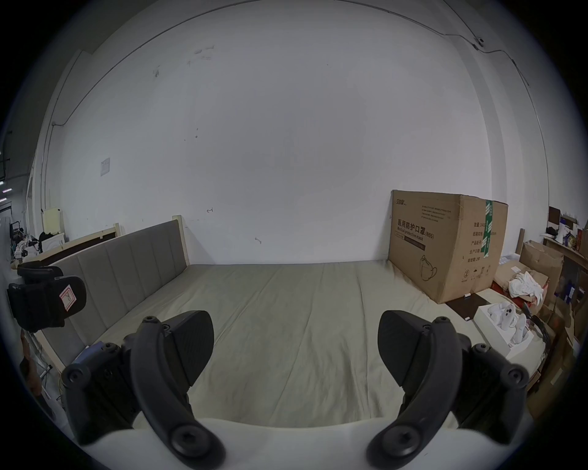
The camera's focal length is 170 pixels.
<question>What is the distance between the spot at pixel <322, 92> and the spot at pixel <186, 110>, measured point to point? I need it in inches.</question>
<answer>Just about 38.9in.</answer>
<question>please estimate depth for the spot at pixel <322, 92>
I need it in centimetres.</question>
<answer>The depth is 88.3cm.</answer>
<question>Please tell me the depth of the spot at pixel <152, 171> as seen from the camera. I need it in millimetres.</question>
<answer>Maybe 1030mm.</answer>
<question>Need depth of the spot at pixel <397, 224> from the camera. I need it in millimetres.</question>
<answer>1016mm from the camera.</answer>
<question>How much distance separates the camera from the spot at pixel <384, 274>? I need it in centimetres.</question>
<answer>I'd estimate 92.5cm.</answer>
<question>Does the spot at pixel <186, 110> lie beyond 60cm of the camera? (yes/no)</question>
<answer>yes</answer>
